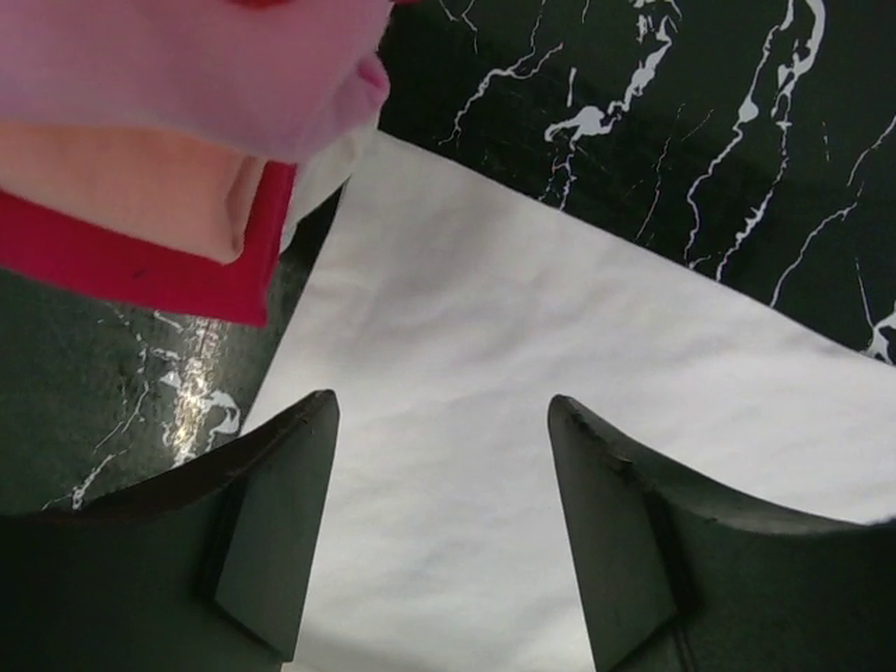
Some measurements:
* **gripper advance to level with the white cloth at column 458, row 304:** 5.3 centimeters
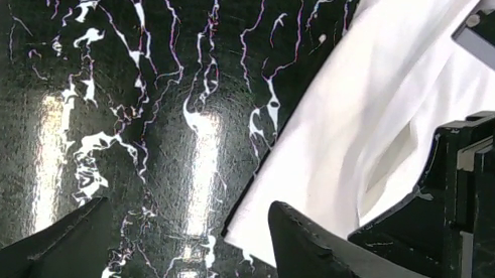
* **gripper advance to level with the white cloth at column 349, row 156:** 13.1 centimeters
